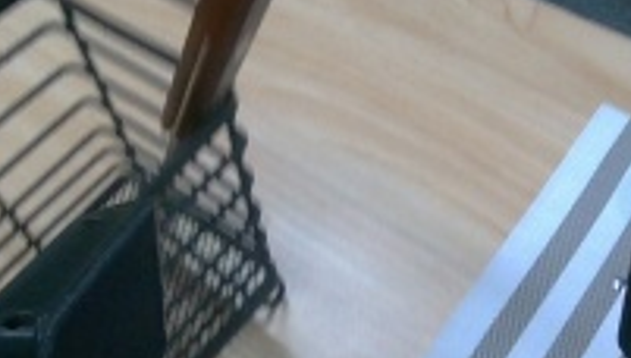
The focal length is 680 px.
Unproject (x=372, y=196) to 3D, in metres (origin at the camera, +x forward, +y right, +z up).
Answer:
(0.299, 0.025, -0.008)

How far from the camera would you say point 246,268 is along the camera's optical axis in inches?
10.68

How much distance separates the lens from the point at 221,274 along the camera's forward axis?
271 millimetres

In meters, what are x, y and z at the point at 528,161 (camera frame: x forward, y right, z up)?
(0.305, 0.096, 0.008)

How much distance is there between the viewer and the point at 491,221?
28.8 centimetres

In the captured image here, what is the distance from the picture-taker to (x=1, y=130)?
0.33m

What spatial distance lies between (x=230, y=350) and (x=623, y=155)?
0.630ft

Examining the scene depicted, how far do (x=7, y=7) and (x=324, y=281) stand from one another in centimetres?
15.2

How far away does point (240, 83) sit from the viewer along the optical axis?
1.128 feet

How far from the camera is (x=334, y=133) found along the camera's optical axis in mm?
321

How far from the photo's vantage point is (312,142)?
319 mm

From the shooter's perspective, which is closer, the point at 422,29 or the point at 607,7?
the point at 422,29

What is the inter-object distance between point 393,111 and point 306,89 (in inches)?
1.78

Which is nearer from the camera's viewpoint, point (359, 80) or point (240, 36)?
point (240, 36)

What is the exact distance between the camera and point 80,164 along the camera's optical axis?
0.32m

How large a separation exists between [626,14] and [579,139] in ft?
3.48

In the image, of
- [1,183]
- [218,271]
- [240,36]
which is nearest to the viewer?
[240,36]
